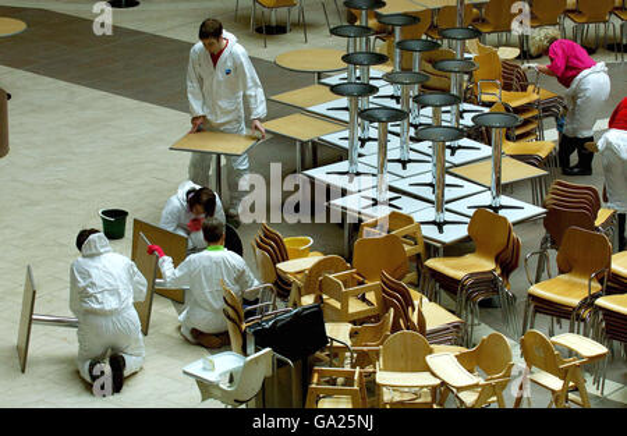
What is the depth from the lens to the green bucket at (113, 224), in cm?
1870.7
